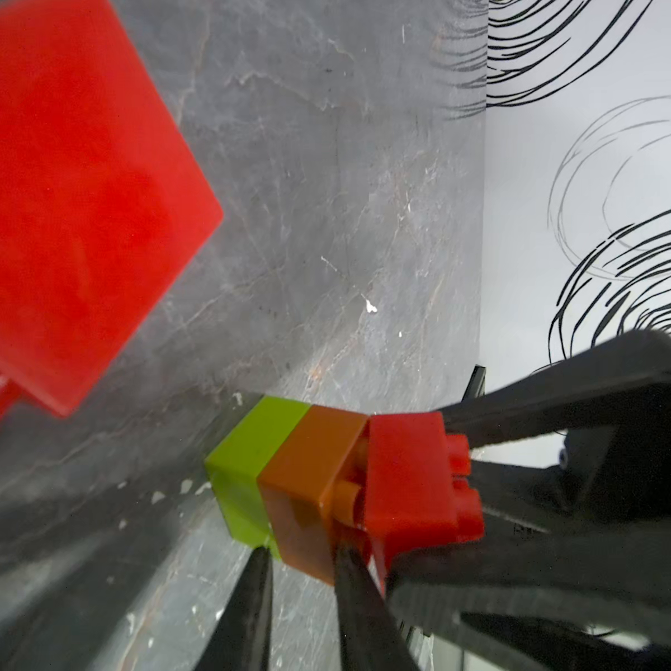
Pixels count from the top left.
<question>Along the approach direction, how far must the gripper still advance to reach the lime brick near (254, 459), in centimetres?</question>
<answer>1.5</answer>
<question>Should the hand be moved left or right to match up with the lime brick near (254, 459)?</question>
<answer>left</answer>
